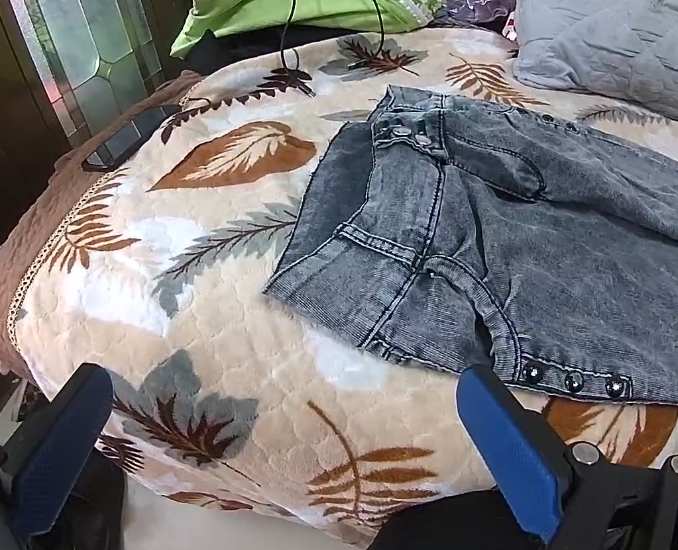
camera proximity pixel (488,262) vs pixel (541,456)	pixel (541,456)
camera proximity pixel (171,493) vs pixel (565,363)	pixel (565,363)
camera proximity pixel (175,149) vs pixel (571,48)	pixel (175,149)
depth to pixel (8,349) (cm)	32.2
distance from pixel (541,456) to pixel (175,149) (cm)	44.4
